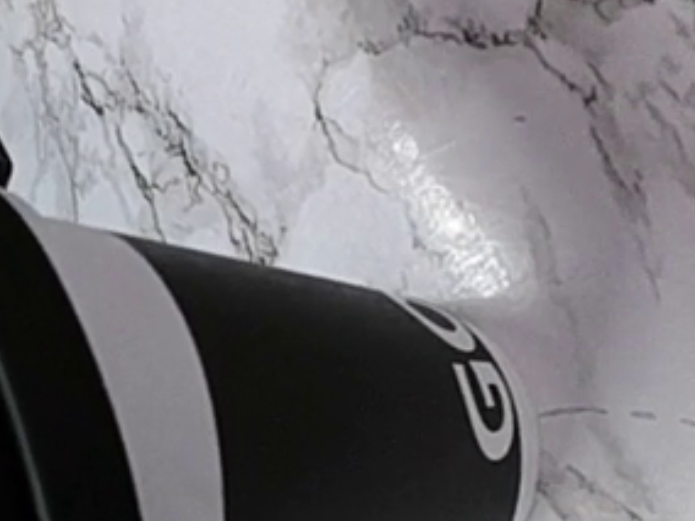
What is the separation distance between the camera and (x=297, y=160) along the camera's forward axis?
8.34 inches

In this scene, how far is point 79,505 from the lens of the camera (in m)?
0.078

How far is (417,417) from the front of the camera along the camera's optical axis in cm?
12.6

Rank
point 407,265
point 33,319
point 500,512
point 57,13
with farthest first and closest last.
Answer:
point 57,13
point 407,265
point 500,512
point 33,319

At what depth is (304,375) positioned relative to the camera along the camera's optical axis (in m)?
0.110

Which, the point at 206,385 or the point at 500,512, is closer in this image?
the point at 206,385

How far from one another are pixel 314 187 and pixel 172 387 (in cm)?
12.0

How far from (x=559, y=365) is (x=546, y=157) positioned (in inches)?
1.60

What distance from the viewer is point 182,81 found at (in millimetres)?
243

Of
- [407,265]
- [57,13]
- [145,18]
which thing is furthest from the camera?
[57,13]

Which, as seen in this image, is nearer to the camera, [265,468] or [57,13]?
[265,468]

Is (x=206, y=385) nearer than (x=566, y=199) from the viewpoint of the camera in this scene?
Yes

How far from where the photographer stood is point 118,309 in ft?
0.312

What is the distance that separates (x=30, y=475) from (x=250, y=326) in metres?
0.040

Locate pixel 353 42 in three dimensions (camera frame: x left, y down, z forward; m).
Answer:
(-0.003, -0.052, 0.200)

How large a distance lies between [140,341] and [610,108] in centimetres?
10.6

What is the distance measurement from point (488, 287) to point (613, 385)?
0.034m

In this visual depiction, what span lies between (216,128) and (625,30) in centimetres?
11.9

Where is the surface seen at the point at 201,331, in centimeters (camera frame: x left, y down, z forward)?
(1.8, 0.9, 10.2)

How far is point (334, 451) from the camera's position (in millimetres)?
108

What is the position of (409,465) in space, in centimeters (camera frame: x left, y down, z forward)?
(-1.0, 3.0, 12.1)

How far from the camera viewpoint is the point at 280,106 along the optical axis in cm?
21.6

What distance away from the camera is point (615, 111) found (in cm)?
15.7
